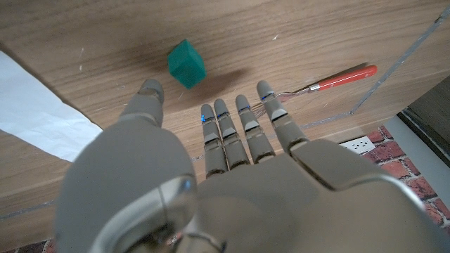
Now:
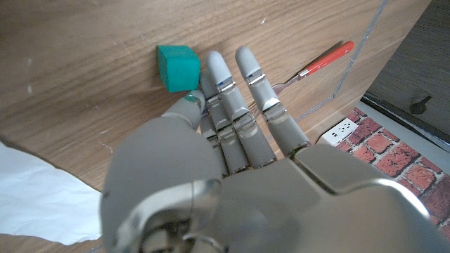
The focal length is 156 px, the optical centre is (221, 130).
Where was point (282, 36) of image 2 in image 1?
[294, 52]
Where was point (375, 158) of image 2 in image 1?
hidden
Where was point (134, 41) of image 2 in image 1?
[156, 44]
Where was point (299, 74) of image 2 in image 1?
[310, 88]
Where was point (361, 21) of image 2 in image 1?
[396, 46]
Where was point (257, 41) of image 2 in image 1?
[267, 54]
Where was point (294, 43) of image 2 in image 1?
[307, 59]
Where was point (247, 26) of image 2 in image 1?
[258, 40]
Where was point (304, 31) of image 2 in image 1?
[321, 50]
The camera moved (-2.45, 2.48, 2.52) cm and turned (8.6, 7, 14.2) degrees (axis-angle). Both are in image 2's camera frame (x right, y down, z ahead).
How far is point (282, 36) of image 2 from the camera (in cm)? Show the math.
In image 1: (294, 52)
Lens distortion: small, but non-square pixels can throw off triangulation
Depth by eye ≈ 16.6 cm
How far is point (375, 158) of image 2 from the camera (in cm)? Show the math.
In image 1: hidden, so can't triangulate
Depth by eye ≈ 57.2 cm
